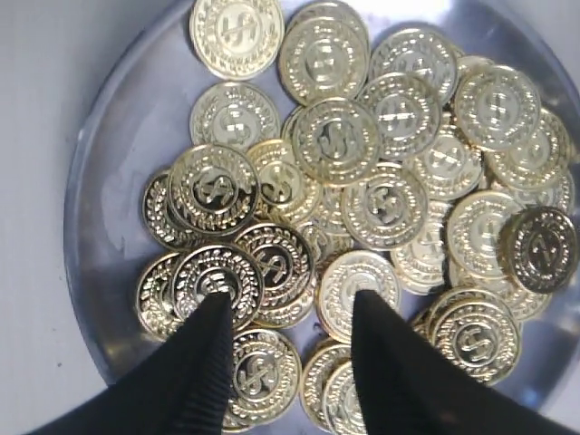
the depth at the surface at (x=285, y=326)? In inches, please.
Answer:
6.6 in
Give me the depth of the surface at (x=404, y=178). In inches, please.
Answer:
6.7 in
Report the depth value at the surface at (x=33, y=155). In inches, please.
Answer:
6.2 in
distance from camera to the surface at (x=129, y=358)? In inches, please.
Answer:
6.3 in
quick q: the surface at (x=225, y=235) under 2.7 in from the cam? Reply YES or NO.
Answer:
NO
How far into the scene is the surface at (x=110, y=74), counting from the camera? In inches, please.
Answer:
6.1 in
